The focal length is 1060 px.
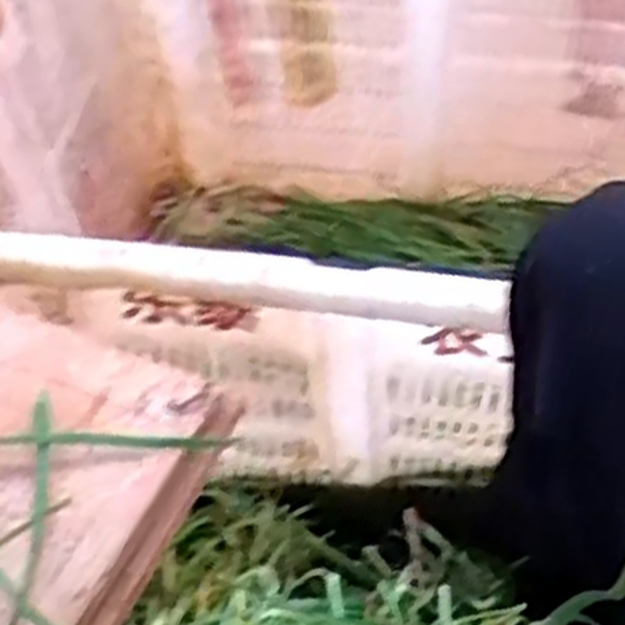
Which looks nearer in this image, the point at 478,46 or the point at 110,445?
the point at 110,445

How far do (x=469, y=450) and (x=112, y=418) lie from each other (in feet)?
1.019

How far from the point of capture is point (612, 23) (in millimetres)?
936

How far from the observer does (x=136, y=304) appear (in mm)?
672

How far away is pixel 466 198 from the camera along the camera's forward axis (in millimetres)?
1100

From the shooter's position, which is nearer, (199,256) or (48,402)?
(48,402)

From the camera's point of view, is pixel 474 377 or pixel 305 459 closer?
pixel 474 377

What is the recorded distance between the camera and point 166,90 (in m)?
1.073

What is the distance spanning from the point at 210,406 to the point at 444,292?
0.153 meters

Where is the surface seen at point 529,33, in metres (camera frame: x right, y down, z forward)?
(0.190, -0.240, 0.963)

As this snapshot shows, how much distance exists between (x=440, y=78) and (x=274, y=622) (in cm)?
61.7

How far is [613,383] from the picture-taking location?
493 millimetres

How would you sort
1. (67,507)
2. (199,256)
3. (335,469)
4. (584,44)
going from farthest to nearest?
(584,44), (335,469), (199,256), (67,507)

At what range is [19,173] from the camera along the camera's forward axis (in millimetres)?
898

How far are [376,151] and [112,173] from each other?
0.850 feet

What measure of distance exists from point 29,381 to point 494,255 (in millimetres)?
579

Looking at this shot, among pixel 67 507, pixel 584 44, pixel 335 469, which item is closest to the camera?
pixel 67 507

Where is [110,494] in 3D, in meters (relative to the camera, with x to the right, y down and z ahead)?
(-0.092, 0.083, 0.481)

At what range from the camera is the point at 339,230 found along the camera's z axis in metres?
1.060

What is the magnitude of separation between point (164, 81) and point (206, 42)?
0.057 m

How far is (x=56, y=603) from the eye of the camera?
1.456ft

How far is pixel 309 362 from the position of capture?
0.691m

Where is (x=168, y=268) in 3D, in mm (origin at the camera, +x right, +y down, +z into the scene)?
(-81, -23, 612)
